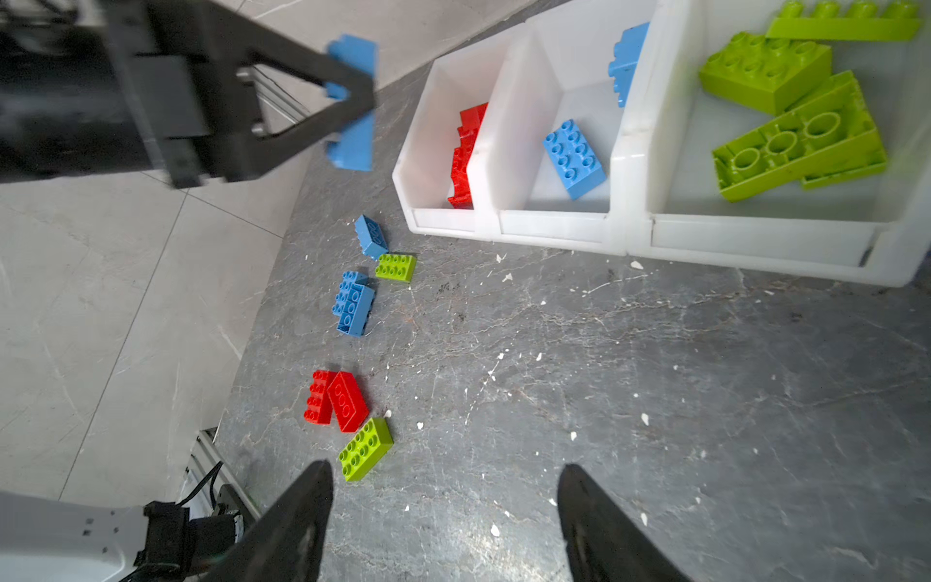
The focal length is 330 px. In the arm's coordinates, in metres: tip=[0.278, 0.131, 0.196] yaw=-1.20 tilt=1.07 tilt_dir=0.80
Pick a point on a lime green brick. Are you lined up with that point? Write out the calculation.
Lime green brick: at (806, 27)
Going straight down, the gripper lands at: (604, 465)
Error right in the picture ~ 0.171 m
Error up in the picture ~ 0.220 m
Picture right, in the arm's axes = (cos(yaw), sin(yaw)) = (cos(-1.20), sin(-1.20)) = (0.362, -0.932)
Picture up, in the arm's axes = (-sin(yaw), cos(yaw)) = (0.932, 0.362)
Move = error right * picture right + error up * picture up = 0.171 * (0.362, -0.932) + 0.220 * (0.932, 0.362) = (0.267, -0.080) m
Target = tip + move = (0.278, 0.131) + (0.267, -0.080) = (0.545, 0.051) m
Distance to move = sqrt(0.267**2 + (-0.080)**2) = 0.279 m
Lined up (within 0.02 m)? 0.279 >= 0.02, so no
